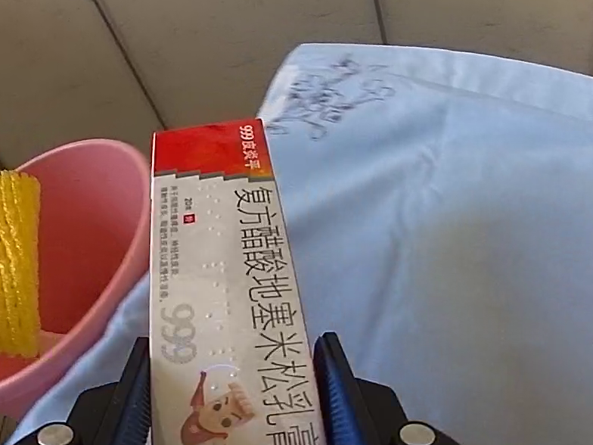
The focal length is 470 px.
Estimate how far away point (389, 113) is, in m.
0.253
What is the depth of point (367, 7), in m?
0.605
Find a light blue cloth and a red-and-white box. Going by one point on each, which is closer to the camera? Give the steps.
Light blue cloth: pixel (588, 269), depth ≈ 16.4 cm
Red-and-white box: pixel (240, 440), depth ≈ 9.7 cm
Compare the depths: 9.7 < 16.4
Closer: red-and-white box
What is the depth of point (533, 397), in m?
0.145
